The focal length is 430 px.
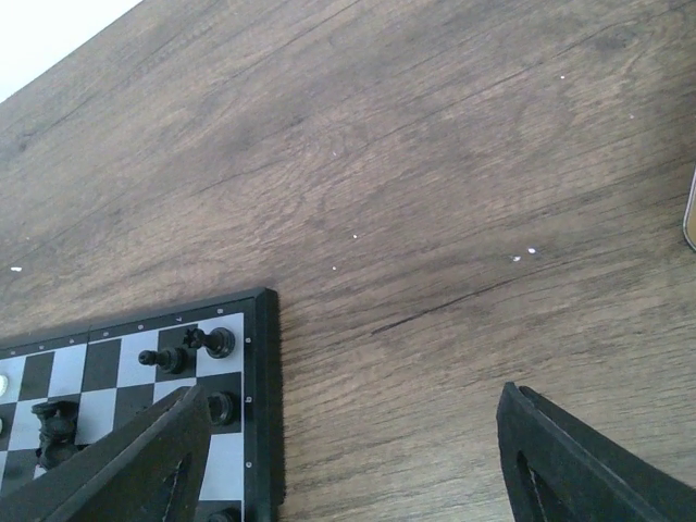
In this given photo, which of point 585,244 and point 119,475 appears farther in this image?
point 585,244

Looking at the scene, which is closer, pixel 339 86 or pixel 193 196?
pixel 339 86

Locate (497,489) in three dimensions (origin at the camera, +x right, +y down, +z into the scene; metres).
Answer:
(0.066, 0.100, 0.183)

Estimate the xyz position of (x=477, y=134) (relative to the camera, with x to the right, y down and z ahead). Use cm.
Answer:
(7.4, -7.1, 23.6)

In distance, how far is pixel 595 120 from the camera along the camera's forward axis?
0.213 m

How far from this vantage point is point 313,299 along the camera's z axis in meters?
0.247

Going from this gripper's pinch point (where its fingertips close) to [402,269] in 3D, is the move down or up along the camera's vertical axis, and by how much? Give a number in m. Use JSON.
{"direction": "up", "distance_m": 0.030}

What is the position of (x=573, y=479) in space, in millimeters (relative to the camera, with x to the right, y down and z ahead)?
(35, 34, 65)

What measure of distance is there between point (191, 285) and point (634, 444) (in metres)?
0.257

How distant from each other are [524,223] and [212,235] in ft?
0.653

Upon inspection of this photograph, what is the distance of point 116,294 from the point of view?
314mm

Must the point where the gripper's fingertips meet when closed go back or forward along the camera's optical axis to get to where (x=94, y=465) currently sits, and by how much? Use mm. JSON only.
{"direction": "back", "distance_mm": 35}

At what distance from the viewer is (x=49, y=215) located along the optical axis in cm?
38.0

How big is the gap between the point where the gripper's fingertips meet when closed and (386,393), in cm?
12.5

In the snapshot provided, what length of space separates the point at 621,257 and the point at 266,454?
194mm

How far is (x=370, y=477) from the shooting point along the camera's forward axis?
0.205 meters

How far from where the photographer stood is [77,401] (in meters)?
0.275

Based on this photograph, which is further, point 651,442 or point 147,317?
point 147,317

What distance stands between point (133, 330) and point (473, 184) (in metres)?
0.229

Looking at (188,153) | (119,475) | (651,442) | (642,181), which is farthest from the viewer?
(188,153)

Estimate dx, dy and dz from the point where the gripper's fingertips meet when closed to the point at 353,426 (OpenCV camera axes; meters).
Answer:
(0.003, 0.050, 0.121)

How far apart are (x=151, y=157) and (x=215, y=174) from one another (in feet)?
0.251

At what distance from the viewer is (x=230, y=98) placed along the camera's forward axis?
0.329 m

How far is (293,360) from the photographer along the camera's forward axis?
0.789ft

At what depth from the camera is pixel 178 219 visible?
1.022 ft

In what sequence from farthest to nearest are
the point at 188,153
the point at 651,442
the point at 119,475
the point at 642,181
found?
1. the point at 188,153
2. the point at 642,181
3. the point at 651,442
4. the point at 119,475

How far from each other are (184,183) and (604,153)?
0.274 meters
